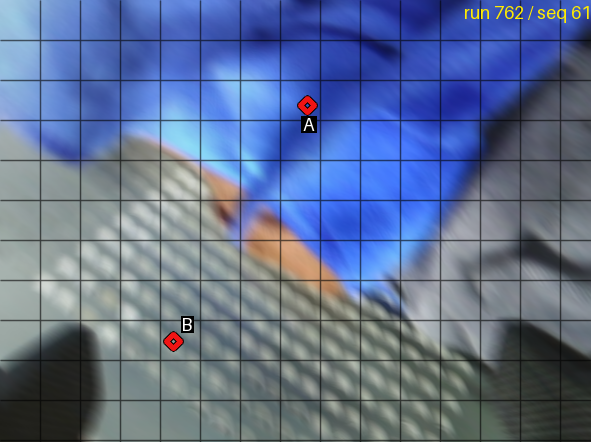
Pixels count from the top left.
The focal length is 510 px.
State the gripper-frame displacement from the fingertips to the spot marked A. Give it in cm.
right 0.5 cm / up 5.0 cm / forward 6.6 cm
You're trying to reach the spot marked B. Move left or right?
left
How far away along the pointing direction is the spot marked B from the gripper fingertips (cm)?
6.2 cm
